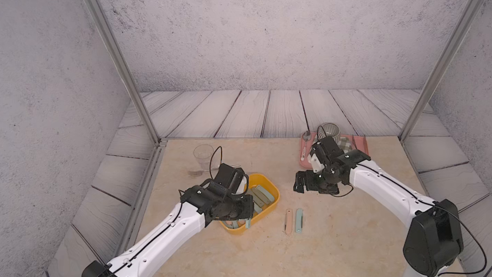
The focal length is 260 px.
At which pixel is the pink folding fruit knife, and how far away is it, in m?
(288, 223), 0.951 m
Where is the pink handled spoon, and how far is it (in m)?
(306, 135), 1.231 m
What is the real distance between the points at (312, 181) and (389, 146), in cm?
61.8
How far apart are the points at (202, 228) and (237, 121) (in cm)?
71.9
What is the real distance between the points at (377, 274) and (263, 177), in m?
0.51
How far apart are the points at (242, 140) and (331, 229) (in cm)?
57.1
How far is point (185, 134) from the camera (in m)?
1.26
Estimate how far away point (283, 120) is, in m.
1.20
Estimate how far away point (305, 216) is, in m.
0.98
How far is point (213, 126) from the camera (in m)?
1.23
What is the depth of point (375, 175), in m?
0.58
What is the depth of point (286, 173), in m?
1.11
